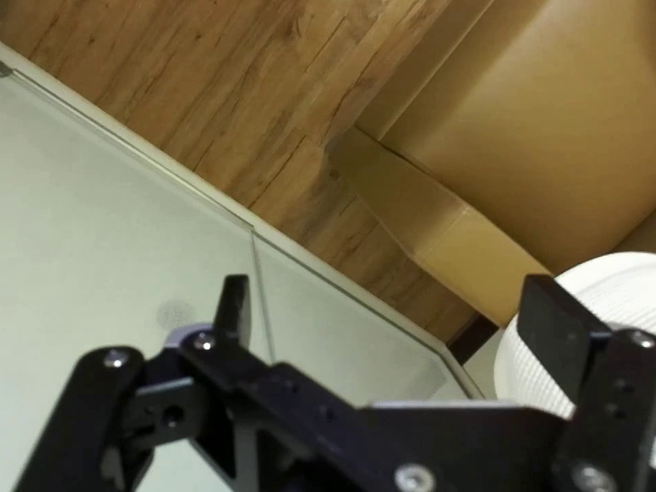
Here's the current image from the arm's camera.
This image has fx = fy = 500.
Operator: which one is more distant pixel <641, 30> or pixel <71, 452>
Robot: pixel <641, 30>
Operator: How far does the camera sit from pixel <525, 391> (cm)? Roughly is fine.
Robot: 68 centimeters
Operator: Length of the straight line joining pixel <71, 452> and pixel <458, 444> (cm)? Roughly is fine.
Robot: 7 centimeters
